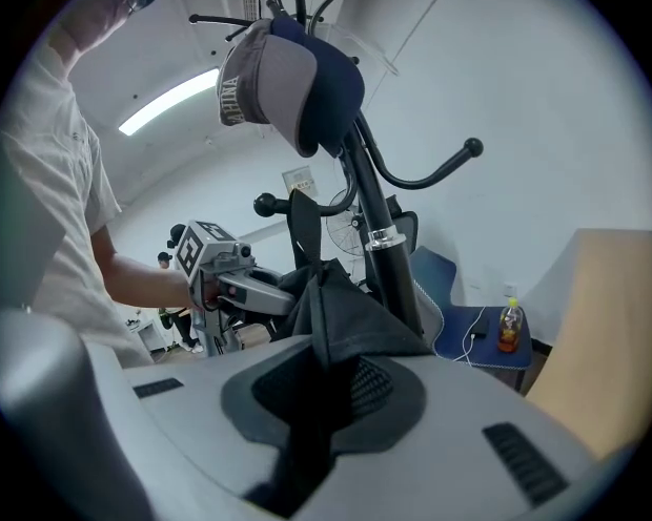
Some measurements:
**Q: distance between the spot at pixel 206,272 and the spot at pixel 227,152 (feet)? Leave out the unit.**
10.3

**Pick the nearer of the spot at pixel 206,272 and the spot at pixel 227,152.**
spot at pixel 206,272

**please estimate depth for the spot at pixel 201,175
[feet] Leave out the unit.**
6.9

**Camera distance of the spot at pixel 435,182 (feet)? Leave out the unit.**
0.5

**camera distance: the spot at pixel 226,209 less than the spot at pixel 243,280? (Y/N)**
N

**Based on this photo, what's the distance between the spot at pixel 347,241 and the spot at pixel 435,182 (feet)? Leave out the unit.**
6.3

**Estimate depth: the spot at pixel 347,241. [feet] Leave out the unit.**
6.7

